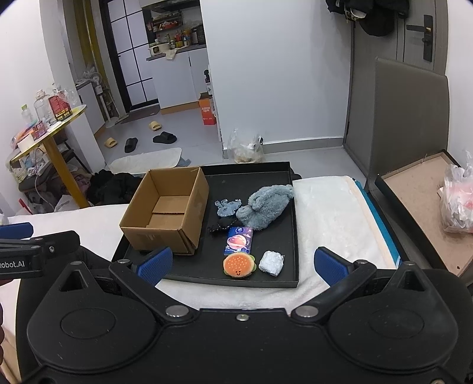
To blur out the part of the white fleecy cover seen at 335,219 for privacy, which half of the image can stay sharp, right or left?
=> left
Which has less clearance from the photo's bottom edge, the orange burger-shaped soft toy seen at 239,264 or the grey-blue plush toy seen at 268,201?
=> the orange burger-shaped soft toy
